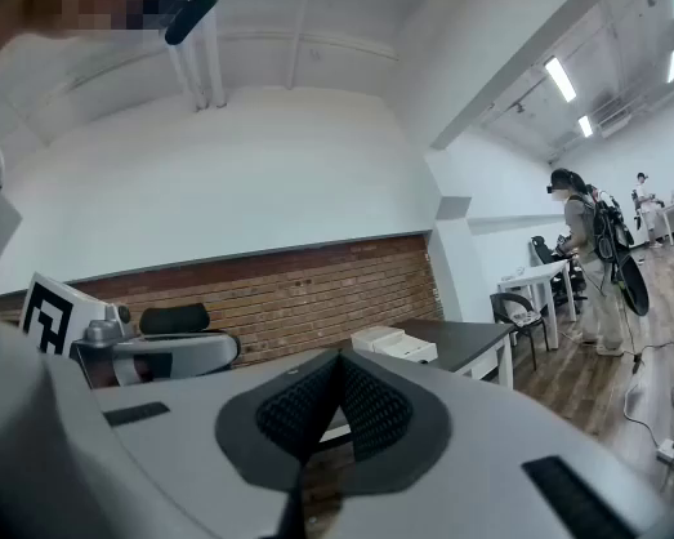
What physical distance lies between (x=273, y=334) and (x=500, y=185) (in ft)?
10.239

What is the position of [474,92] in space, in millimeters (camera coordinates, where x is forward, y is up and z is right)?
(846, 1215, 958)

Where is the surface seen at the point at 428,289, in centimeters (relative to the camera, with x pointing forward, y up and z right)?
(156.2, -18.0, 77.9)

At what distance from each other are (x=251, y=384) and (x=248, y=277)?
128.8cm

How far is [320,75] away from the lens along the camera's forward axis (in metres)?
1.371

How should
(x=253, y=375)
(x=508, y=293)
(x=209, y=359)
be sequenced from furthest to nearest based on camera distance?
(x=508, y=293), (x=209, y=359), (x=253, y=375)

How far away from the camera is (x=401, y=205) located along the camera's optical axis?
146.9cm

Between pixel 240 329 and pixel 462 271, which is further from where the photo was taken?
pixel 462 271

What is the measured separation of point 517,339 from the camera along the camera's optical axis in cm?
172.2

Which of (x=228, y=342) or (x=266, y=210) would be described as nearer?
(x=228, y=342)

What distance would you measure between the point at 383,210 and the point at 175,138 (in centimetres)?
175.6

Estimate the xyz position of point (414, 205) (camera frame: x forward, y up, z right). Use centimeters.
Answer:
(150.4, 53.2, 65.1)

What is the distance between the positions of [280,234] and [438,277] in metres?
1.320

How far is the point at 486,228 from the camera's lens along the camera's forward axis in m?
1.949

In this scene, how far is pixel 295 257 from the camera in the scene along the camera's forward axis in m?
1.331

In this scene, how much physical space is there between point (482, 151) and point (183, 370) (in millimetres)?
3377

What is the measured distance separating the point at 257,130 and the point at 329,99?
832 millimetres

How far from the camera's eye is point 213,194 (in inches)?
43.53

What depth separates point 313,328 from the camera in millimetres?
1283

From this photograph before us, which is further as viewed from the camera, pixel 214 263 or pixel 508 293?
pixel 508 293

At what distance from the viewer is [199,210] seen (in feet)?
3.505

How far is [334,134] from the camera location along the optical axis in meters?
1.421

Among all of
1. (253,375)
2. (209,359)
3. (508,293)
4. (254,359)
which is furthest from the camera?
(508,293)
